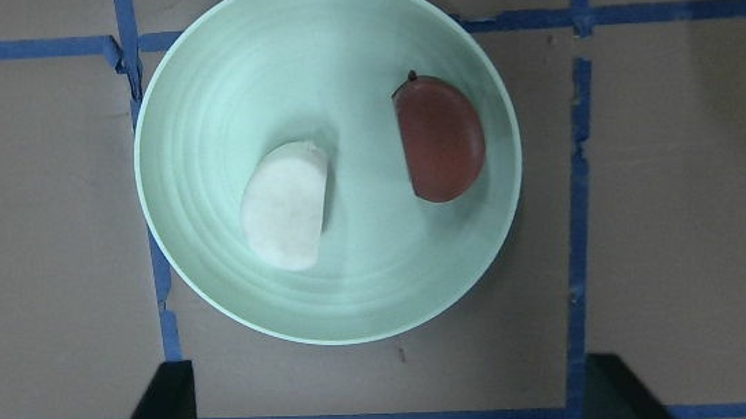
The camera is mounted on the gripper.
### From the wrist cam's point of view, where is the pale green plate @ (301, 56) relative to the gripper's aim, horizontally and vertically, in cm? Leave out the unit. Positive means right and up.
(-3.2, +8.5)

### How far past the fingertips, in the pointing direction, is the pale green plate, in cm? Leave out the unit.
18.9

